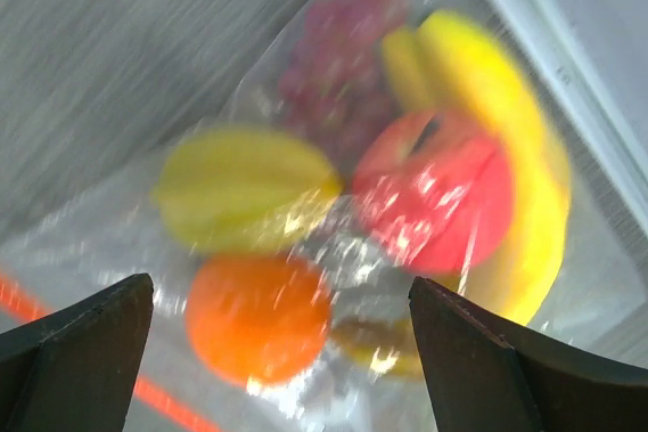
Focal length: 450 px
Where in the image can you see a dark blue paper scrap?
no dark blue paper scrap in this image
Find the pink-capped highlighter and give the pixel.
not in this picture
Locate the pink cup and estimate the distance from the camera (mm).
no pink cup in this image
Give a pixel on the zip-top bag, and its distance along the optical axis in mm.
[297, 231], 210 mm
